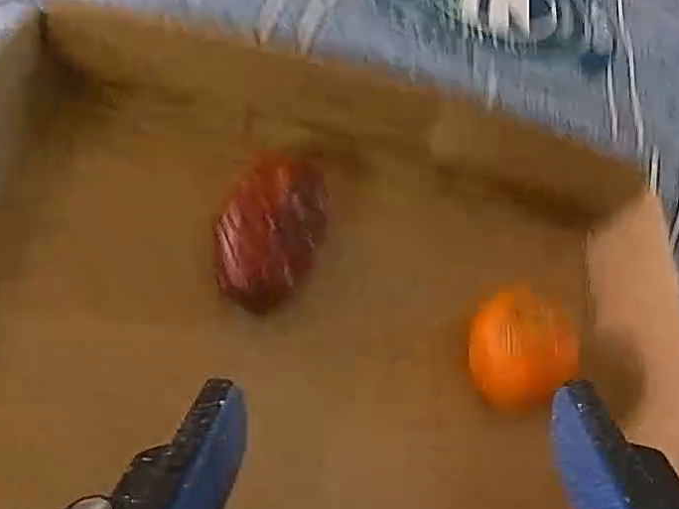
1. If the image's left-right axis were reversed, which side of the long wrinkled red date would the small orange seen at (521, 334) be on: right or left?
left
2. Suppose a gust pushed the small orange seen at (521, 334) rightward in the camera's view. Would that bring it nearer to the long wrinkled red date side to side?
no
